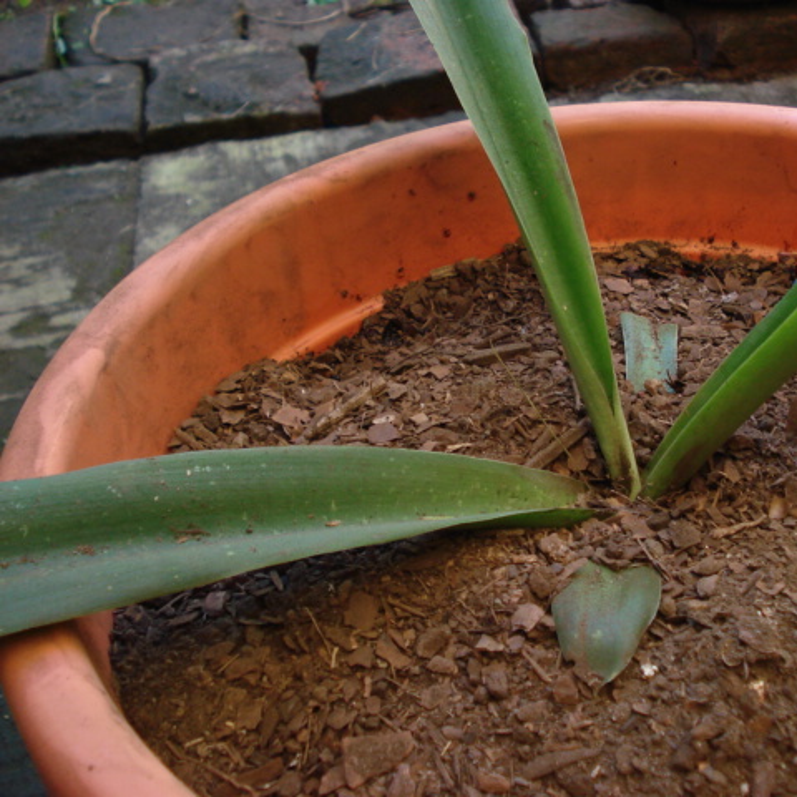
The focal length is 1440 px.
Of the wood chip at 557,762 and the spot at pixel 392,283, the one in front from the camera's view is the wood chip at 557,762.
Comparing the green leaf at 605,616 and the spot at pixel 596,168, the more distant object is the spot at pixel 596,168.
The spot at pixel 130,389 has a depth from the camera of 631 millimetres.
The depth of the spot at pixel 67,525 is 524 millimetres.
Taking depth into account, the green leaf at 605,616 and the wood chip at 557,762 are 62 millimetres apart.
